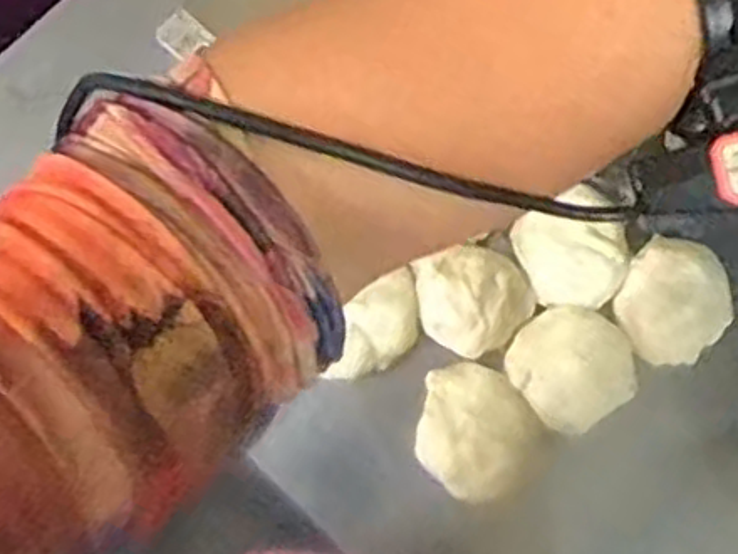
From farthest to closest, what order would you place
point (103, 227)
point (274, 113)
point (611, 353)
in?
point (611, 353) > point (274, 113) > point (103, 227)

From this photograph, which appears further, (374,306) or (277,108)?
(374,306)

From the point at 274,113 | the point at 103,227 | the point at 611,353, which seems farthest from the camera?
the point at 611,353

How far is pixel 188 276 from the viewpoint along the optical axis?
26.4 centimetres

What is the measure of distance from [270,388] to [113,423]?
58mm

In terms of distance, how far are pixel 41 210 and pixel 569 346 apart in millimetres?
410

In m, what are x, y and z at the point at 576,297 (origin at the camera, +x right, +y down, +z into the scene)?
(0.128, 0.013, 0.627)

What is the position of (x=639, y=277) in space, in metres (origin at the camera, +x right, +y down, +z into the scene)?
(0.166, 0.001, 0.623)

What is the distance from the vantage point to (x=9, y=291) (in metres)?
0.251

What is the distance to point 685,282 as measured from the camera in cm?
60.7

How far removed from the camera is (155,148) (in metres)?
0.274

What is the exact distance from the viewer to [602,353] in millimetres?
611

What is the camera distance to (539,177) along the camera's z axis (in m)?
0.300

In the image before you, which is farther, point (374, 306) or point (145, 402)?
point (374, 306)

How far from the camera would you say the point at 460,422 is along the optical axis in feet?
1.961

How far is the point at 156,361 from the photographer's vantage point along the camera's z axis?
259mm

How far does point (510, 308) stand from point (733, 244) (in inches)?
6.23

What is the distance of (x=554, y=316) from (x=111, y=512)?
0.410 meters

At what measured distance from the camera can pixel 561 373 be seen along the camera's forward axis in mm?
611

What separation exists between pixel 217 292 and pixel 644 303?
0.408 m

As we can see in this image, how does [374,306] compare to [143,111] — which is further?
[374,306]

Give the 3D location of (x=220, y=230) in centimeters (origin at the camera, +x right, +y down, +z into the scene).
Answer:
(-3.9, -1.2, 27.0)

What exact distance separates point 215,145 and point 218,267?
34mm
